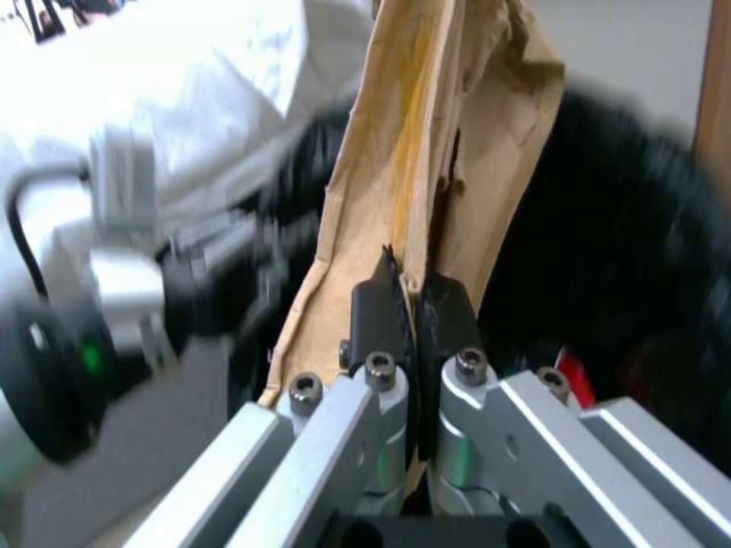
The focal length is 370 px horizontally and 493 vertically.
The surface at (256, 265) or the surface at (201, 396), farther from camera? The surface at (201, 396)
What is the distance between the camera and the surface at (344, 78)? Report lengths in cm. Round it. 54 cm
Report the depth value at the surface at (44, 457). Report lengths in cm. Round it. 18 cm
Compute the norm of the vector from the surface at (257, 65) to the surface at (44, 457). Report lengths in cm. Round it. 42 cm
